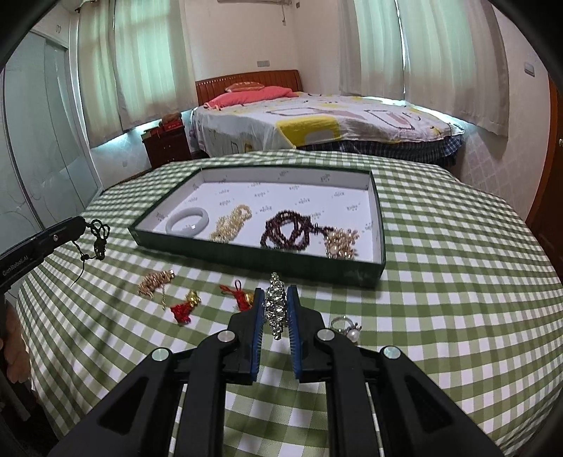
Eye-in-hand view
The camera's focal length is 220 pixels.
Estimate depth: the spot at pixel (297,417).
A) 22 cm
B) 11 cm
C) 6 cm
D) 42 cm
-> B) 11 cm
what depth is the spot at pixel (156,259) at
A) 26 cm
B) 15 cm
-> A) 26 cm
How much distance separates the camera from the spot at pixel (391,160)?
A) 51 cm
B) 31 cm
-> A) 51 cm
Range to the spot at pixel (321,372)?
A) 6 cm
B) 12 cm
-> A) 6 cm
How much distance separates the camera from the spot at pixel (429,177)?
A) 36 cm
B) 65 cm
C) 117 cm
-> A) 36 cm
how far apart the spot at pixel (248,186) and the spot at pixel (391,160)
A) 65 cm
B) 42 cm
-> B) 42 cm
